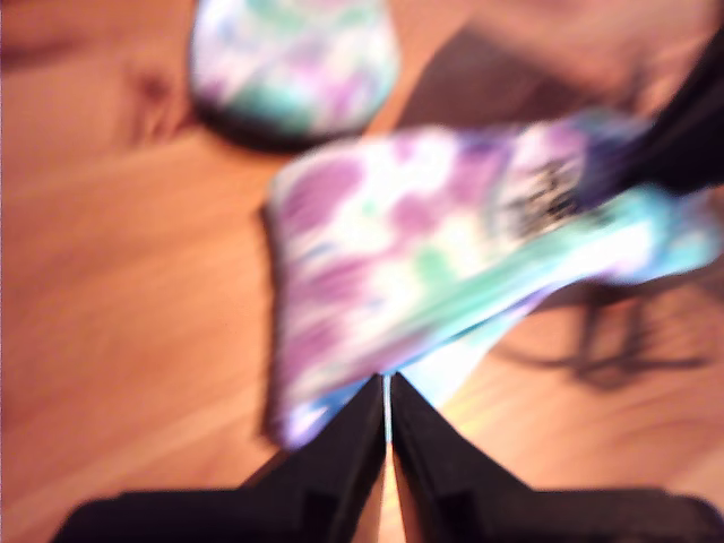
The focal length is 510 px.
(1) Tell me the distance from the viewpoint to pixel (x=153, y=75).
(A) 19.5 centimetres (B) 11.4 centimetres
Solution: (A)
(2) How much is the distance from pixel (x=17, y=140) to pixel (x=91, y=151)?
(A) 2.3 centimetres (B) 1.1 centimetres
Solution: (A)
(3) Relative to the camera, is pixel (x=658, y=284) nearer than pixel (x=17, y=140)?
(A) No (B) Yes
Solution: (A)
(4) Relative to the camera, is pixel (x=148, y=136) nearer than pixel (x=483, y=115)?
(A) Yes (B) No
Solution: (A)
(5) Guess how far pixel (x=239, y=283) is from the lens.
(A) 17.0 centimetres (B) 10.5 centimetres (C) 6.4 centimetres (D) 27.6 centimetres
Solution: (A)
